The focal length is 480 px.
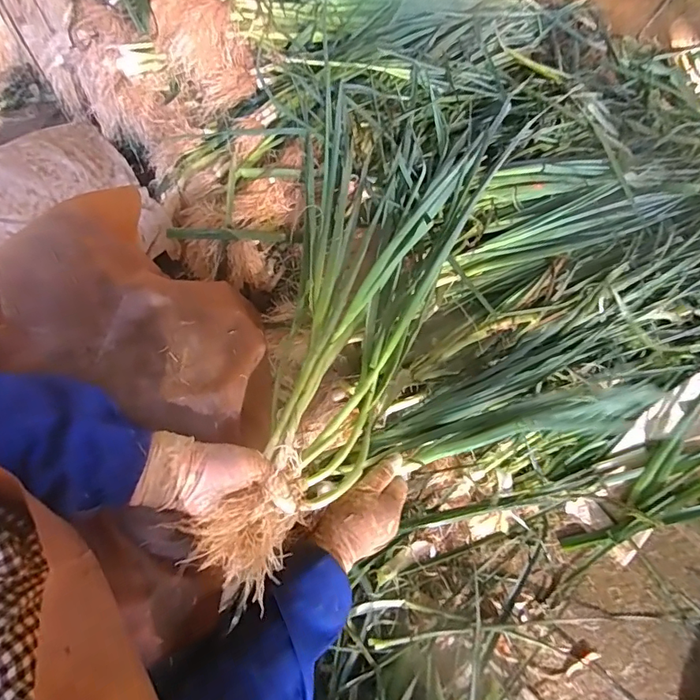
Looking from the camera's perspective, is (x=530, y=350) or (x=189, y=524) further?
(x=530, y=350)

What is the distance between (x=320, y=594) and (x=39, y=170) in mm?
966

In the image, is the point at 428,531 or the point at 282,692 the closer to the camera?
the point at 282,692

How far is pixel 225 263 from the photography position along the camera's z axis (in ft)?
2.390

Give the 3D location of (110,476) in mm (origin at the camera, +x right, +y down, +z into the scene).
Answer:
(-200, 105, 391)

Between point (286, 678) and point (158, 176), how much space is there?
2.591ft

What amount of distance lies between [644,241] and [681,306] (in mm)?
123

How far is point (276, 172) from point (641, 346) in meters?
0.634

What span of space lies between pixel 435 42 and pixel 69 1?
0.629 m

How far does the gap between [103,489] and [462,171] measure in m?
0.630

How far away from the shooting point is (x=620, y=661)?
745 millimetres

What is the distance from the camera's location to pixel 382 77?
2.570ft

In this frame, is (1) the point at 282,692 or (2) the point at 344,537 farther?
(2) the point at 344,537

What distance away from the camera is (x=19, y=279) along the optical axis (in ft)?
1.459

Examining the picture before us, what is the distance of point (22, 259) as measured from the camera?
452 millimetres

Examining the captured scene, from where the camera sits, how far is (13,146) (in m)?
0.940

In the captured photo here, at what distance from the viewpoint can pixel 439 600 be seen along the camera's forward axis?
74.4cm

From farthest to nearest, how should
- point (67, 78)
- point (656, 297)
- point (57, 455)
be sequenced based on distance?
1. point (67, 78)
2. point (656, 297)
3. point (57, 455)

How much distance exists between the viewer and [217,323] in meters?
0.499

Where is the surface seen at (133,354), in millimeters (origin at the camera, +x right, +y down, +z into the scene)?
(-215, 4, 462)

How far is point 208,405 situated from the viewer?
1.546 ft

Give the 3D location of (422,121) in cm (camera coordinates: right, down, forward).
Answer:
(11.7, -37.4, 77.2)

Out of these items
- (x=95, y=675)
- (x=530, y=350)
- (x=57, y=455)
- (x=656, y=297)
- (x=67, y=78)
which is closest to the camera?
(x=95, y=675)
